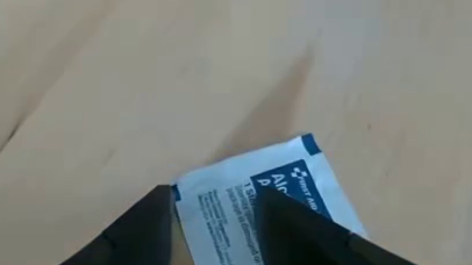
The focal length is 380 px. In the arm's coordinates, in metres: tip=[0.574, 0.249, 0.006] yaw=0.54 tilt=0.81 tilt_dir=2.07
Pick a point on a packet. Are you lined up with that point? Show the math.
Packet: pixel (199, 215)
Spot straight below the gripper: (218, 198)
Error right in the image ≈ -0.006 m
Error up in the image ≈ -0.006 m
Image right, in the arm's axes = (cos(yaw), sin(yaw)) = (cos(0.54), sin(0.54)) = (0.858, 0.514)
Image up, in the arm's axes = (-sin(yaw), cos(yaw)) = (-0.514, 0.858)
Move = error right × image right + error up × image up = -0.006 × (0.858, 0.514) + (-0.006) × (-0.514, 0.858) = (-0.002, -0.008) m
Target = tip + move = (0.574, 0.249) + (-0.002, -0.008) = (0.572, 0.241) m
Distance to move = √((-0.002)² + (-0.008)²) = 0.008 m
Lined up (within 0.02 m)? 0.008 < 0.02, so yes
